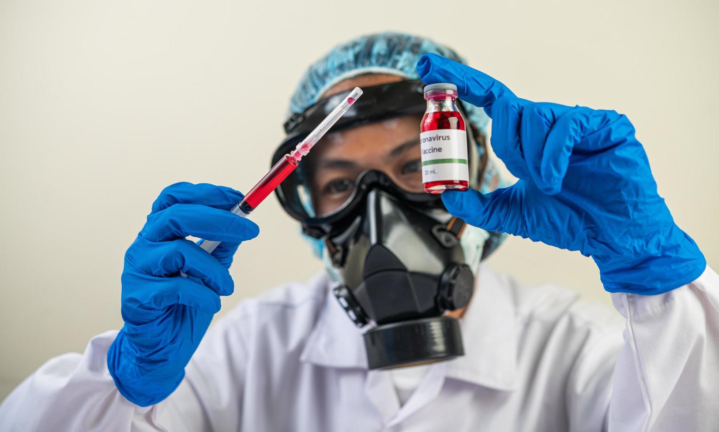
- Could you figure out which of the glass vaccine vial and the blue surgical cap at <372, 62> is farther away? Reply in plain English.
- The farther one is the blue surgical cap.
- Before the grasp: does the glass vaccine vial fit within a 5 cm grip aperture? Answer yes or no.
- Yes
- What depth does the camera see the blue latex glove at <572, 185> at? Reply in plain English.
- It's 42.7 cm away.
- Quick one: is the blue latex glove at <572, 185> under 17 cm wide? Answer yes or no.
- Yes
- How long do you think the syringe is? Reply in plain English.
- around 13.3 cm
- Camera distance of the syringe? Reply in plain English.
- It's 45.4 cm away.
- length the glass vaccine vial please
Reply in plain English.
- Estimated 5.9 cm.
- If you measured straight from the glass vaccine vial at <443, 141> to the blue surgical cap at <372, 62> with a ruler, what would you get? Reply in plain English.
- They're about 21.2 cm apart.
